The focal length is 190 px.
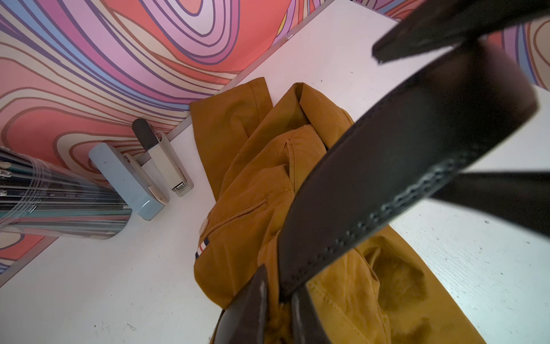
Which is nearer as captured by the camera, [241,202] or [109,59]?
[241,202]

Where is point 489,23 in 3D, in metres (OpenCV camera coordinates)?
(0.067, -0.043, 0.061)

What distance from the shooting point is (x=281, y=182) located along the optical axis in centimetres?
17.5

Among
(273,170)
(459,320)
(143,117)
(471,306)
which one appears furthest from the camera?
(143,117)

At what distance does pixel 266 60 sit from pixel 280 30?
99 mm

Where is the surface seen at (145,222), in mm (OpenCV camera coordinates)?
(-236, 90, 347)

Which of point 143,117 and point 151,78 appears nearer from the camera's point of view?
point 151,78

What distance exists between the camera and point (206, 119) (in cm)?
41.4

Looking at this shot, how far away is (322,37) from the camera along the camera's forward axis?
49.5 centimetres

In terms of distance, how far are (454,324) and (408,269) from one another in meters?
0.071

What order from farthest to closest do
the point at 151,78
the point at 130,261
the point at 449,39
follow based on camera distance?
the point at 151,78, the point at 130,261, the point at 449,39

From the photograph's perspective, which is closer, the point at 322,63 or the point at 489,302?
the point at 489,302

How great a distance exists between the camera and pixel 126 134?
1.219 ft

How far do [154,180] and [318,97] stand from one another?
338mm

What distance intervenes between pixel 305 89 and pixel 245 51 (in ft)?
0.740

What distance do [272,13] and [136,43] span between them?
310mm

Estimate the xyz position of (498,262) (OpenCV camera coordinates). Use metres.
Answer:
(0.331, 0.130, 0.285)

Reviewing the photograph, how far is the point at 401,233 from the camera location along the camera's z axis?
0.312m

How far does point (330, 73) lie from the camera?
44.9 cm

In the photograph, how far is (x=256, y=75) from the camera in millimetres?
464

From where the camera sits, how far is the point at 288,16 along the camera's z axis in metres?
0.501

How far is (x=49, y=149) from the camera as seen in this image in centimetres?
29.8

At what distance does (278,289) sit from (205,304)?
282 millimetres
